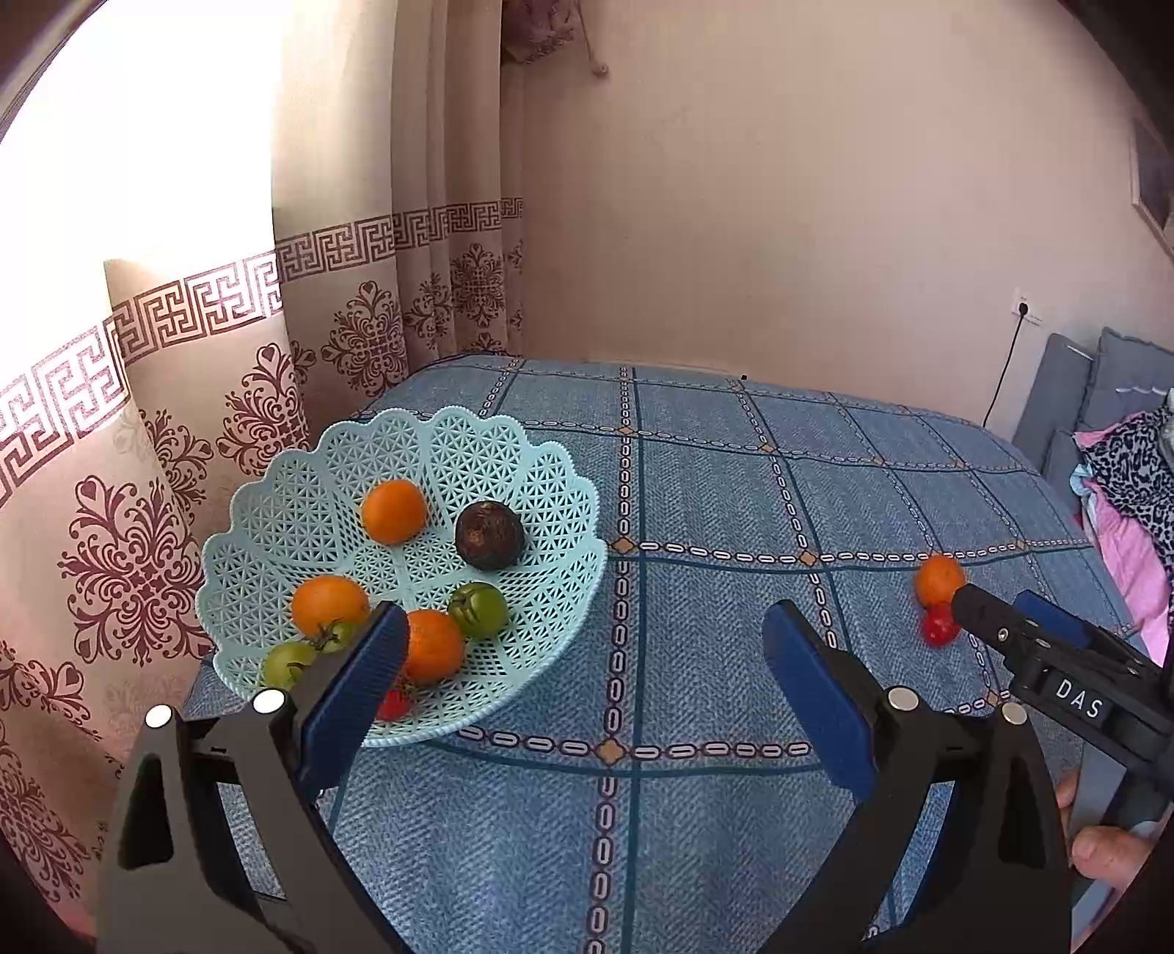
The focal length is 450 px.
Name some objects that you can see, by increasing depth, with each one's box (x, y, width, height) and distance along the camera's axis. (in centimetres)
green tomato: [261, 641, 57, 50], 13.9 cm
red cherry tomato: [376, 687, 36, 34], 15.4 cm
green tomato: [313, 620, 46, 33], 17.0 cm
orange fruit: [403, 609, 62, 76], 17.7 cm
orange fruit: [291, 575, 79, 63], 18.8 cm
green tomato: [448, 582, 61, 57], 20.2 cm
orange fruit: [914, 553, 52, 55], 22.2 cm
dark brown round fruit: [455, 500, 70, 71], 23.7 cm
light blue plastic basket: [197, 407, 409, 339], 24.2 cm
orange fruit: [361, 479, 67, 66], 24.8 cm

